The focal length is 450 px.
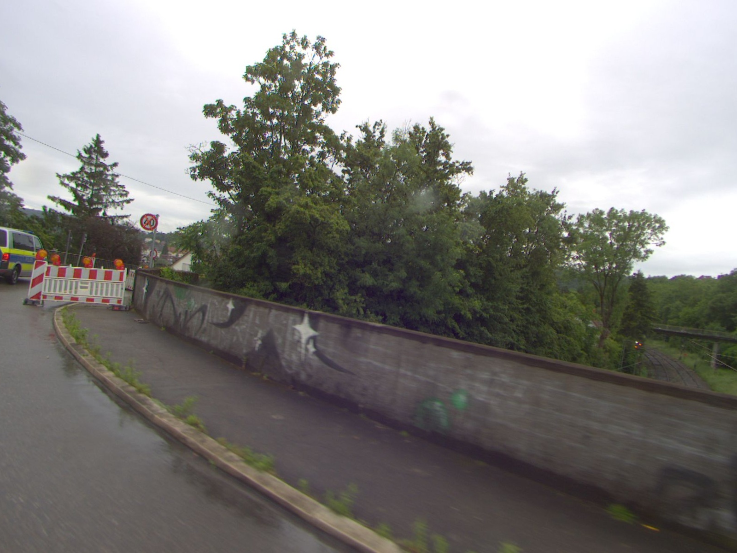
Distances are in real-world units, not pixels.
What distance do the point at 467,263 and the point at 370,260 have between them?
6705 millimetres

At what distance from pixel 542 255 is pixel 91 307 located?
101 feet

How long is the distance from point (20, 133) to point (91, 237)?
12.1 meters

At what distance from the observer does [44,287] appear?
12367 millimetres

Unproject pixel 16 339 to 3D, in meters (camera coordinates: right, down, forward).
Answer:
(-5.76, 1.00, 7.51)

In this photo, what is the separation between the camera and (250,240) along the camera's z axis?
67.5 ft

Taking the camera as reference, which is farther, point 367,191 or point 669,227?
point 669,227

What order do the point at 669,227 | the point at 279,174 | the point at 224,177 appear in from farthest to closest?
the point at 669,227 → the point at 224,177 → the point at 279,174

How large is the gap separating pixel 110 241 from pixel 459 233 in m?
32.6

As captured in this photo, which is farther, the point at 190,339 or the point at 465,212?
the point at 465,212

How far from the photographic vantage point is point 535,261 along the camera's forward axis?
109 ft

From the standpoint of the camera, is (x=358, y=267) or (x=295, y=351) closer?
(x=295, y=351)

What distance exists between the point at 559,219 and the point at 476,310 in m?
15.5

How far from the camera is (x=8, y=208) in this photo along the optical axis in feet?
113

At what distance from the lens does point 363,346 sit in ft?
16.9

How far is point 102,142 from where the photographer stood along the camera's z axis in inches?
1828

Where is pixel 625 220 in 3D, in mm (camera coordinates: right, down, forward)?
(27562, -5701, 48514)

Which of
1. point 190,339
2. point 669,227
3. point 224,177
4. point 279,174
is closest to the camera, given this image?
point 190,339

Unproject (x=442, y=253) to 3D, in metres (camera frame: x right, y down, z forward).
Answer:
(3.53, -1.04, 21.62)

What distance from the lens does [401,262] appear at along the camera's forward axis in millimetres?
21226

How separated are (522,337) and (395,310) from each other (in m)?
14.7

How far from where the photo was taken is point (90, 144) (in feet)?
151

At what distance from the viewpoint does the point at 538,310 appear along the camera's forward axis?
36.1 metres
